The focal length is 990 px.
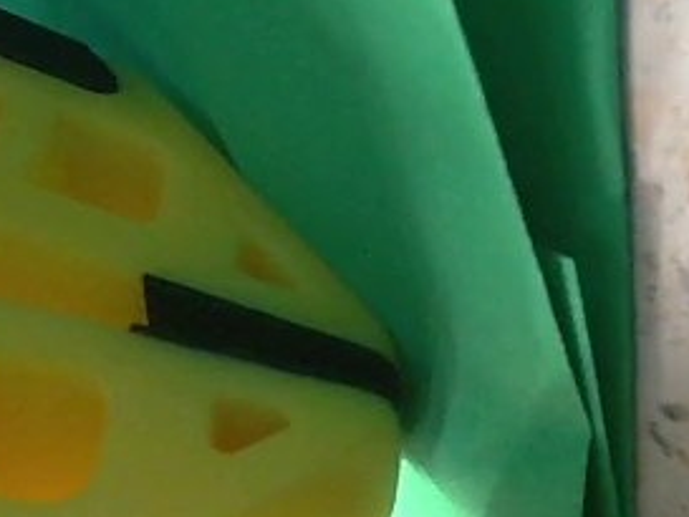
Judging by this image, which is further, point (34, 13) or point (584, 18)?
point (34, 13)

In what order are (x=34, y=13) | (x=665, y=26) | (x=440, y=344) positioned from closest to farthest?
1. (x=665, y=26)
2. (x=440, y=344)
3. (x=34, y=13)

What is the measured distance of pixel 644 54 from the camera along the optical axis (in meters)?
0.057

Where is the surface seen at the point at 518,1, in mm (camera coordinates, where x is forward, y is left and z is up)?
(61, -11, 16)

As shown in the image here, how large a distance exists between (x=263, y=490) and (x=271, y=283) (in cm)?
2.3

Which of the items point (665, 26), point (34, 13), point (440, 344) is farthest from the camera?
point (34, 13)

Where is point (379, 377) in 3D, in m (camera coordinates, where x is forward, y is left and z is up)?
(0.081, -0.003, -0.010)

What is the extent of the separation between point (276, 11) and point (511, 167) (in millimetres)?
23

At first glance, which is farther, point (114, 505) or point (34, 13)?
point (34, 13)

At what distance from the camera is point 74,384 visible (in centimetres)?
6.5

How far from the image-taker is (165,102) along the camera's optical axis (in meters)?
0.093

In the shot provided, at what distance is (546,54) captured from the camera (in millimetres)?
61

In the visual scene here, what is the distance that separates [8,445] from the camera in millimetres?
66

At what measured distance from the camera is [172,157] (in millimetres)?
87

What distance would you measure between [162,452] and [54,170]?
3.0 centimetres

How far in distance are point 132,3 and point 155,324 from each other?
0.110 ft

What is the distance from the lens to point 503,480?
7.8cm

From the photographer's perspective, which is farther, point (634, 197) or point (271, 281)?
point (271, 281)

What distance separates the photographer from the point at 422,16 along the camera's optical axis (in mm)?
66

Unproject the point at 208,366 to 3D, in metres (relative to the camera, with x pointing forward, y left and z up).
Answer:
(0.070, 0.009, -0.008)

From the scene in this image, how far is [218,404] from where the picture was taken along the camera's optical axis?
0.068 meters

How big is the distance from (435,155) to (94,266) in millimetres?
25
